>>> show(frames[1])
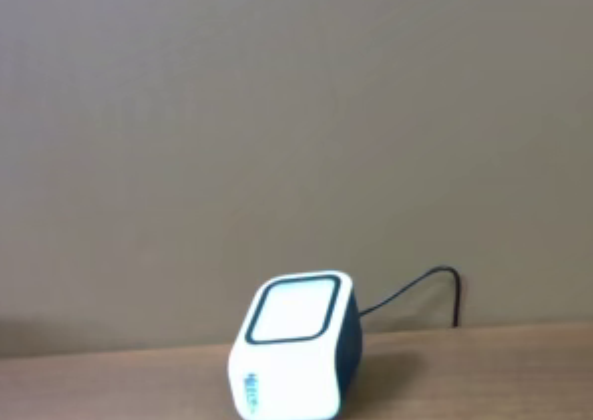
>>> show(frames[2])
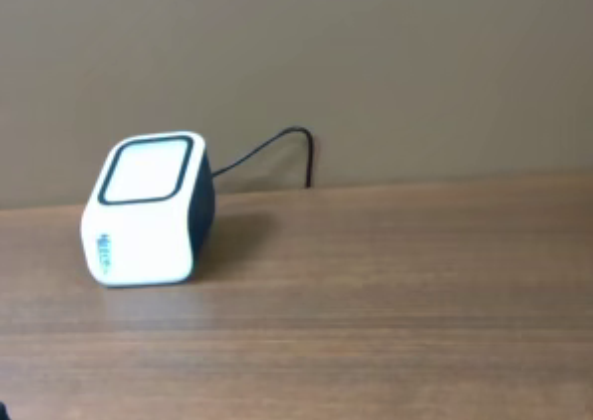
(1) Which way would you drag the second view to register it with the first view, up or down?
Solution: Down.
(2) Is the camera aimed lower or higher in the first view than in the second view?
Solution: Higher.
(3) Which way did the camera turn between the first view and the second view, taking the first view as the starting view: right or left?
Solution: Right.
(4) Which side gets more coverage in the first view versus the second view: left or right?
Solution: Left.
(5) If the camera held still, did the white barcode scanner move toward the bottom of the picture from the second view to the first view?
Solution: Yes.
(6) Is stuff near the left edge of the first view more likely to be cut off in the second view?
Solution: Yes.
